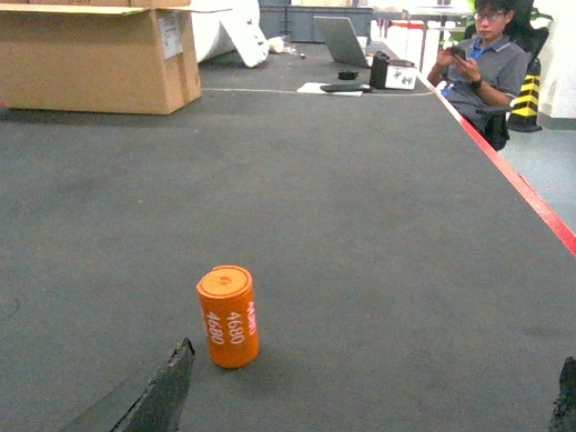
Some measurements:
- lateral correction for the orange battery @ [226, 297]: left
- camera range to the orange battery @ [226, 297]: 358 mm
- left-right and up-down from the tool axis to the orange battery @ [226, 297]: left: 87 mm, then down: 137 mm
